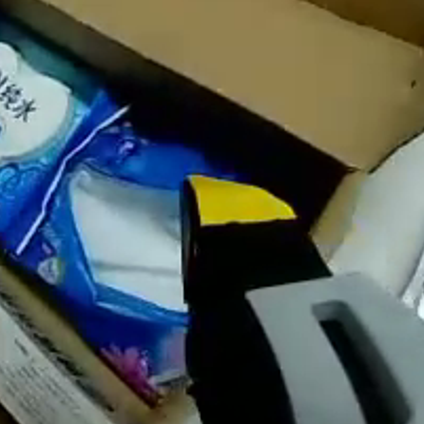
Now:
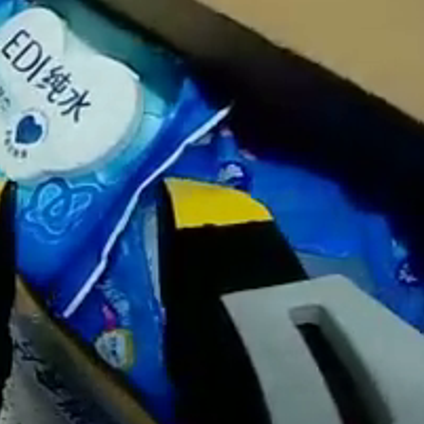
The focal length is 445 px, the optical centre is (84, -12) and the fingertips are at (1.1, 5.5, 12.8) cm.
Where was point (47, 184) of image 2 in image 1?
[5, 168]
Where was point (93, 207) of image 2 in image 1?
[37, 180]
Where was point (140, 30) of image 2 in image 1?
[71, 57]
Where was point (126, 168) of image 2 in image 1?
[59, 151]
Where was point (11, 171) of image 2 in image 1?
out of view
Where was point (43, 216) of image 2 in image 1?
[1, 188]
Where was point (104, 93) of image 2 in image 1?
[45, 102]
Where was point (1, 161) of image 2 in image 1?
out of view
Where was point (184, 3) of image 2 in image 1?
[102, 39]
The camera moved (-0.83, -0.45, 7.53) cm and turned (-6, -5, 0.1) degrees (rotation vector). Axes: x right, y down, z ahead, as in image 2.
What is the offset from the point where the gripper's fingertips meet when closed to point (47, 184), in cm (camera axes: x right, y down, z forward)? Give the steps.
In image 1: (5, 168)
Lens distortion: large, but it mostly cancels out here
Corrected for the turn = (5, 168) rotated by (6, 5, -0.1) degrees = (47, 114)
Parallax in y = 114 - 184 = -70 px
Pixels from centre = 114 - (-12) = 126 px
Depth = (focal length * move down - pixels from centre * move ahead) / parallax = (445 * (-0.45) - 126 * 7.53) / (-70) = (-200.25 - 948.78) / (-70) = -1149.03 / (-70) = 16.4 cm
Right of the camera ≈ -1.5 cm
Down from the camera ≈ 7.8 cm
From the fingertips = (right, down, depth) - fingertips = (-1.5, 7.8, 16.4) - (1.1, 5.5, 12.8) = (-2.6, 2.3, 3.6) cm
Would the fingertips close on that exact spot? no
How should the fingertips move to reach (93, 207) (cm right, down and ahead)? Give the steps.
In image 1: (37, 180)
Lens distortion: large, but it mostly cancels out here
Corrected for the turn = (37, 180) rotated by (6, 5, -0.1) degrees = (77, 126)
Parallax in y = 126 - 207 = -81 px
Pixels from centre = 126 - (-12) = 138 px
Depth = (focal length * move down - pixels from centre * move ahead) / parallax = (445 * (-0.45) - 138 * 7.53) / (-81) = (-200.25 - 1039.14) / (-81) = -1239.39 / (-81) = 15.3 cm
Right of the camera ≈ 0.4 cm
Down from the camera ≈ 8.3 cm
From the fingertips = (right, down, depth) - fingertips = (0.4, 8.3, 15.3) - (1.1, 5.5, 12.8) = (-0.7, 2.8, 2.5) cm
Would the fingertips close on that exact spot? no
